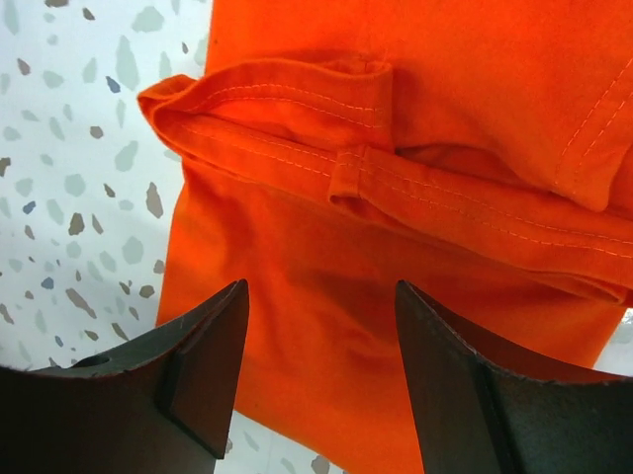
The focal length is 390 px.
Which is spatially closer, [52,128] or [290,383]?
[290,383]

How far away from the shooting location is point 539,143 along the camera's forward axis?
0.423ft

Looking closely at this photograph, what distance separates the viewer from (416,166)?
139 mm

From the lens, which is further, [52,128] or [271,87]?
[52,128]

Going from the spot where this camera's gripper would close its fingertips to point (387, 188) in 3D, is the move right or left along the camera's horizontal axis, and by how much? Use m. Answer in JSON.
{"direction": "right", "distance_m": 0.023}

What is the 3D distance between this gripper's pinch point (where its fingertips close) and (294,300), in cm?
4.6

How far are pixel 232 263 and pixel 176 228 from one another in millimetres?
38

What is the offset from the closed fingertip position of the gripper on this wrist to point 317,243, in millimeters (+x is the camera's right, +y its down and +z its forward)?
(-2, -18, 30)

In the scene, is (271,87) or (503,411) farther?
(271,87)

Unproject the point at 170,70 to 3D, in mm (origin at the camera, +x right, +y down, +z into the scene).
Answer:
(-80, -90, 201)

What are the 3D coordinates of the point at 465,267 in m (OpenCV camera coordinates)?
(0.056, 0.010, 0.155)

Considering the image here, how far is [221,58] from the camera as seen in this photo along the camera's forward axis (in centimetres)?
17.5

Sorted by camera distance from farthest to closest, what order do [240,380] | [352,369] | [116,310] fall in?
[116,310], [240,380], [352,369]

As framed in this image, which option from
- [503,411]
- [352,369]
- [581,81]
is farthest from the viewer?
[352,369]

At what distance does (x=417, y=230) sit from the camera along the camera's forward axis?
13.8 cm

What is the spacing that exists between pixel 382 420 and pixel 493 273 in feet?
0.280

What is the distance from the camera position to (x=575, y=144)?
0.415ft

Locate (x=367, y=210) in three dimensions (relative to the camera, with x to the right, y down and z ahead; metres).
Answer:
(0.015, -0.011, 0.138)

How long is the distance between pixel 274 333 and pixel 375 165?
0.342 ft

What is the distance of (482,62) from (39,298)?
1.105ft

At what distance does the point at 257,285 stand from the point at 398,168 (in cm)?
9.8

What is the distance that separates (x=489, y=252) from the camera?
0.139 m

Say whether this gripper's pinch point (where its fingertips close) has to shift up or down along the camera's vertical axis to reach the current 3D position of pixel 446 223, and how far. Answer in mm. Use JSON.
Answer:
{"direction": "up", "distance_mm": 25}

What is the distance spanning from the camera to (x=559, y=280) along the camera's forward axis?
0.450 feet

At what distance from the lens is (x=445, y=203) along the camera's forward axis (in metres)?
0.137

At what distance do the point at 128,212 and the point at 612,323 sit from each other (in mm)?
252

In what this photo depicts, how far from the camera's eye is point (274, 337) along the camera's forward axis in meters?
0.197
